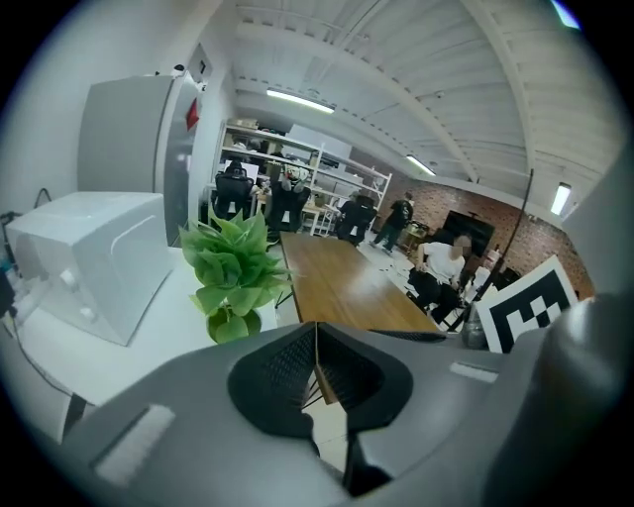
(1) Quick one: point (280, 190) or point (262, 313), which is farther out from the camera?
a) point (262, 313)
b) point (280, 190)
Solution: b
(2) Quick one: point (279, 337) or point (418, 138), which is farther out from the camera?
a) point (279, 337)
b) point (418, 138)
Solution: b
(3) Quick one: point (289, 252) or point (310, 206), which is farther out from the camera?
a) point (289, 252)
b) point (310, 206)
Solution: b
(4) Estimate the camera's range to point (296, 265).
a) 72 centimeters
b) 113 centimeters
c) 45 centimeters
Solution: a
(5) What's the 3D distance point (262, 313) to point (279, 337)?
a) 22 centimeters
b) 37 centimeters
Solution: b
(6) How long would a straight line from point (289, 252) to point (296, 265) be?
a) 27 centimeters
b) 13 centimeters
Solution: b
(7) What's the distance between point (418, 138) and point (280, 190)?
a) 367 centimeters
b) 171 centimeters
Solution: a
